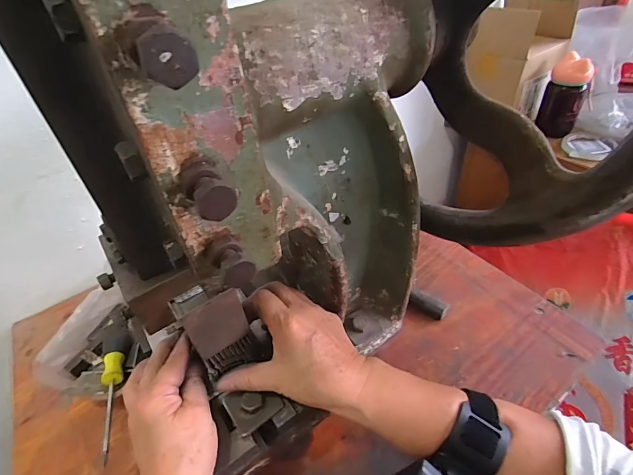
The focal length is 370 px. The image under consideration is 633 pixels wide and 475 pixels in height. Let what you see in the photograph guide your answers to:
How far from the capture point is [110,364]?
1.335 feet

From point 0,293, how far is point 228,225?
529 millimetres

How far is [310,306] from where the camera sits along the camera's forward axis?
1.011ft

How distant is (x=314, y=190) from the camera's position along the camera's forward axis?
1.080 ft

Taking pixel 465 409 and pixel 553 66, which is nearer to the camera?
pixel 465 409

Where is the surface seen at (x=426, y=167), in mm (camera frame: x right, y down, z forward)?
(320, -204, 1076)

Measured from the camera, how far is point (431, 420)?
263 mm

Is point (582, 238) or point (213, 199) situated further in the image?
point (582, 238)

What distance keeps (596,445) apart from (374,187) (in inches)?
10.41

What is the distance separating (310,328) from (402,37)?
224 millimetres

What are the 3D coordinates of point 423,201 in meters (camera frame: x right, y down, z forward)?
(0.123, -0.041, 0.424)

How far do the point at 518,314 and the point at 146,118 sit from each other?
0.469 m

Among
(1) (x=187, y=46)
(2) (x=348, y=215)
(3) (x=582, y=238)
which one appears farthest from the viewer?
(3) (x=582, y=238)

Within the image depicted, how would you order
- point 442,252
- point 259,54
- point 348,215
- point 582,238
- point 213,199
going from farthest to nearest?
point 582,238 → point 442,252 → point 348,215 → point 259,54 → point 213,199

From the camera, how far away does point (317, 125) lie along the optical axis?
291 millimetres

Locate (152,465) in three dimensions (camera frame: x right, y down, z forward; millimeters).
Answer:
(-109, 152, 244)

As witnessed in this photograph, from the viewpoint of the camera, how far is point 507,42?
2.242 feet

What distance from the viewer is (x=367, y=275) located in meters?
0.461

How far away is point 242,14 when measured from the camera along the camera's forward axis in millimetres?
210

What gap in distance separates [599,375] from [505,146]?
0.583 metres

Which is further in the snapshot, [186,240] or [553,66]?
[553,66]

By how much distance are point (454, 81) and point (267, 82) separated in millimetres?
185

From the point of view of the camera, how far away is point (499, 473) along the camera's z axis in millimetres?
258
